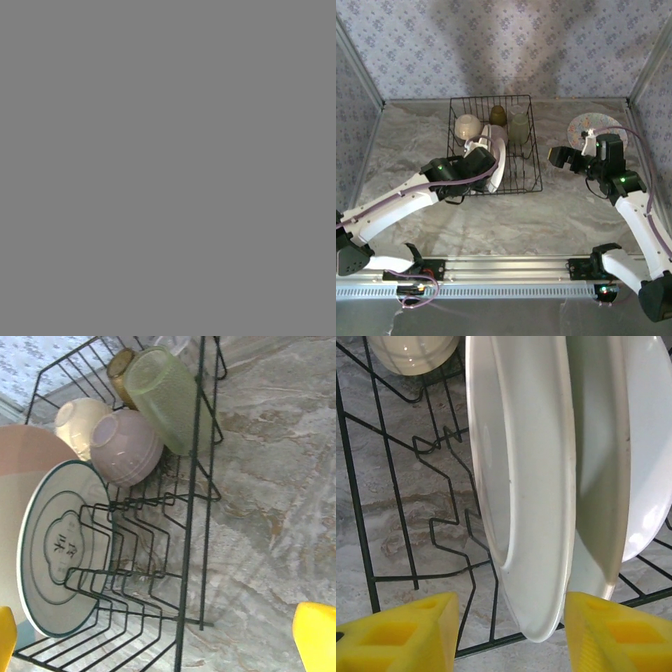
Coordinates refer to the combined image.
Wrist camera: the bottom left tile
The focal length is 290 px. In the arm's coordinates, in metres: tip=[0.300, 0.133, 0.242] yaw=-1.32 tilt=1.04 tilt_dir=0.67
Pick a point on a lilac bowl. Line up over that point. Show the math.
Lilac bowl: at (125, 445)
Going straight down, the gripper lands at: (296, 637)
Error right in the picture ≈ -0.134 m
Error up in the picture ≈ 0.230 m
Picture right, in the arm's axes = (cos(yaw), sin(yaw)) = (cos(-1.32), sin(-1.32)) = (0.248, -0.969)
Picture up, in the arm's axes = (-sin(yaw), cos(yaw)) = (0.969, 0.248)
Move = error right · picture right + error up · picture up = -0.134 · (0.248, -0.969) + 0.230 · (0.969, 0.248) = (0.190, 0.187) m
Target = tip + move = (0.300, 0.133) + (0.190, 0.187) = (0.490, 0.320) m
Distance to move = √(0.190² + 0.187²) = 0.267 m
Lined up before moving (within 0.02 m)? 0.267 ≥ 0.02, so no
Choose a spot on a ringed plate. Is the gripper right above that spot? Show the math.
Ringed plate: at (60, 547)
Going straight down, the gripper lands at: (296, 637)
Error right in the picture ≈ -0.205 m
Error up in the picture ≈ 0.101 m
Picture right, in the arm's axes = (cos(yaw), sin(yaw)) = (cos(-1.32), sin(-1.32)) = (0.248, -0.969)
Picture up, in the arm's axes = (-sin(yaw), cos(yaw)) = (0.969, 0.248)
Move = error right · picture right + error up · picture up = -0.205 · (0.248, -0.969) + 0.101 · (0.969, 0.248) = (0.047, 0.224) m
Target = tip + move = (0.300, 0.133) + (0.047, 0.224) = (0.347, 0.357) m
Distance to move = √(0.047² + 0.224²) = 0.229 m
Lined up (within 0.02 m)? 0.229 ≥ 0.02, so no
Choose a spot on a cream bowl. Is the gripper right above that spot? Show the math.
Cream bowl: at (80, 417)
Going straight down, the gripper lands at: (296, 637)
Error right in the picture ≈ -0.227 m
Error up in the picture ≈ 0.329 m
Picture right, in the arm's axes = (cos(yaw), sin(yaw)) = (cos(-1.32), sin(-1.32)) = (0.248, -0.969)
Picture up, in the arm's axes = (-sin(yaw), cos(yaw)) = (0.969, 0.248)
Move = error right · picture right + error up · picture up = -0.227 · (0.248, -0.969) + 0.329 · (0.969, 0.248) = (0.263, 0.302) m
Target = tip + move = (0.300, 0.133) + (0.263, 0.302) = (0.563, 0.435) m
Distance to move = √(0.263² + 0.302²) = 0.400 m
Lined up (within 0.02 m)? 0.400 ≥ 0.02, so no
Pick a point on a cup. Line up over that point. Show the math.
Cup: at (116, 364)
Going straight down, the gripper lands at: (296, 637)
Error right in the picture ≈ -0.130 m
Error up in the picture ≈ 0.352 m
Picture right, in the arm's axes = (cos(yaw), sin(yaw)) = (cos(-1.32), sin(-1.32)) = (0.248, -0.969)
Picture up, in the arm's axes = (-sin(yaw), cos(yaw)) = (0.969, 0.248)
Move = error right · picture right + error up · picture up = -0.130 · (0.248, -0.969) + 0.352 · (0.969, 0.248) = (0.309, 0.213) m
Target = tip + move = (0.300, 0.133) + (0.309, 0.213) = (0.609, 0.346) m
Distance to move = √(0.309² + 0.213²) = 0.375 m
Lined up before moving (within 0.02 m)? 0.375 ≥ 0.02, so no
